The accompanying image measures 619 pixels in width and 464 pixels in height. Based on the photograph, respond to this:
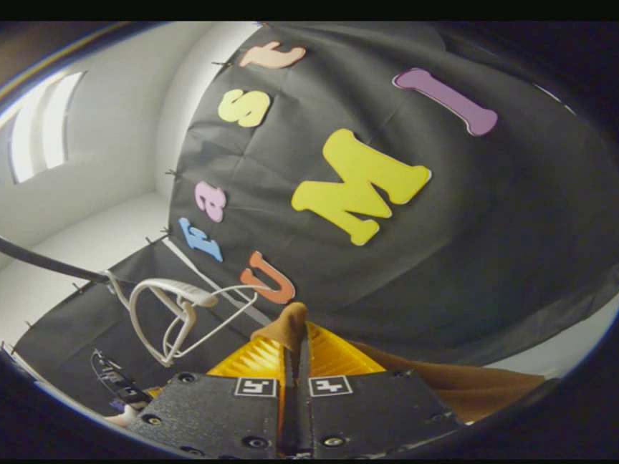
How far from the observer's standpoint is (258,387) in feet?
0.183

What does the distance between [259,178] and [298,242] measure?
0.286m

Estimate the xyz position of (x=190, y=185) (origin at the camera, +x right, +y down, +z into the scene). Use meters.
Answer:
(-0.545, -0.269, 0.884)

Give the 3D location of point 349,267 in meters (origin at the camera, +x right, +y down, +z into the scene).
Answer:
(0.135, 0.133, 0.716)

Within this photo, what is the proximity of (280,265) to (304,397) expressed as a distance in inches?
32.54

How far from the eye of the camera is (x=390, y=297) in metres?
0.696

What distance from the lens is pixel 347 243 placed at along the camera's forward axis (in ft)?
2.209

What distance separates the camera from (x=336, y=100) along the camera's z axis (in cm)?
42.8

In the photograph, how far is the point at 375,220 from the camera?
588mm

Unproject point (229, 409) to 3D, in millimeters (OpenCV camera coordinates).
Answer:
(-24, 63, 41)

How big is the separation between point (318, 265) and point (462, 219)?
0.526 metres

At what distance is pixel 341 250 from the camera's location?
27.62 inches

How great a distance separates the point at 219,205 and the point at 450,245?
864 millimetres

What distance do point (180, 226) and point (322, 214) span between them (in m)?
0.904

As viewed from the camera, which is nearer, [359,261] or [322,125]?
[322,125]

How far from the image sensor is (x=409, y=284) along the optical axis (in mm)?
635

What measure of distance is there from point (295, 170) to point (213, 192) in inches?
16.45

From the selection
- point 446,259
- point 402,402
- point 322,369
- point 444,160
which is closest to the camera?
point 402,402

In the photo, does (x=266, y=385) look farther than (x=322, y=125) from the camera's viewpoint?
No

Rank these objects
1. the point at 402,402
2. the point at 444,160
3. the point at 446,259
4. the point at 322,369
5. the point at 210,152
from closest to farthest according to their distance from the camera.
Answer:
1. the point at 402,402
2. the point at 322,369
3. the point at 444,160
4. the point at 446,259
5. the point at 210,152

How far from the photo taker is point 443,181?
16.53 inches

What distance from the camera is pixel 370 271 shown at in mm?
684

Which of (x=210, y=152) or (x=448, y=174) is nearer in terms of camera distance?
(x=448, y=174)
